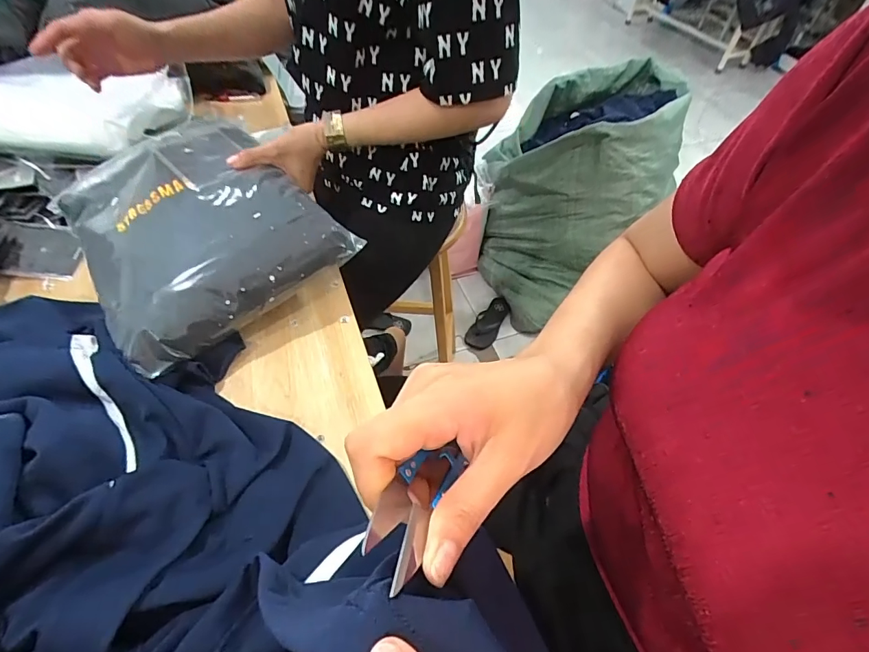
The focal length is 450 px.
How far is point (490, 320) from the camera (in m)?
1.50
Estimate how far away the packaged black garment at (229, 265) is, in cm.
53.5
